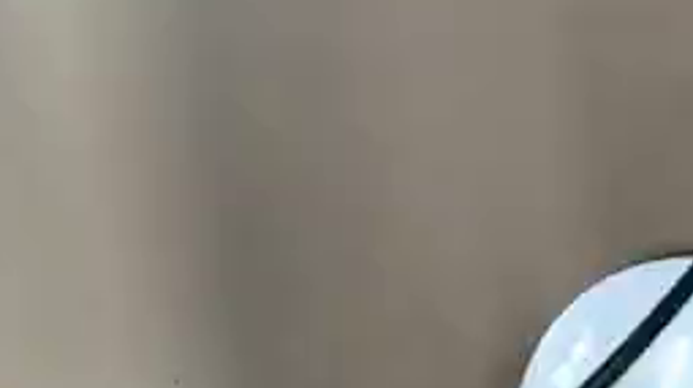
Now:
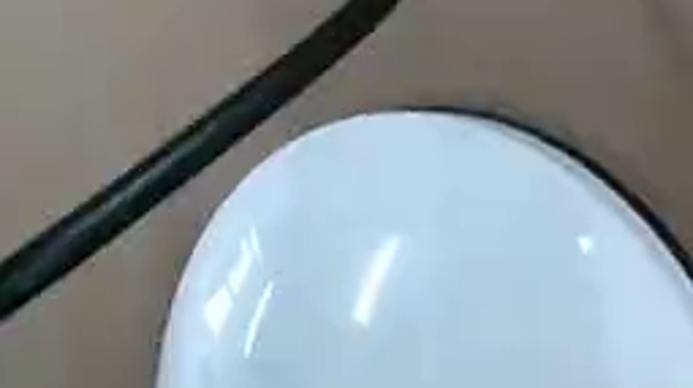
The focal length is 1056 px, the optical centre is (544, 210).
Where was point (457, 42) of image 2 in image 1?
out of view
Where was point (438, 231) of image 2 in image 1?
out of view
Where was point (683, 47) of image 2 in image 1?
out of view
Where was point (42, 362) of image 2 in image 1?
out of view
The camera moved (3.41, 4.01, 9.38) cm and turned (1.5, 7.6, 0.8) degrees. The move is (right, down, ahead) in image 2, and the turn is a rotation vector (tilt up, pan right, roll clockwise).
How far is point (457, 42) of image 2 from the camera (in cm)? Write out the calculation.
Match in image 1: out of view, so can't triangulate
Depth: about 20.1 cm
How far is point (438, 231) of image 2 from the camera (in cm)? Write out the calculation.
Match in image 1: out of view, so can't triangulate
Depth: about 19.1 cm
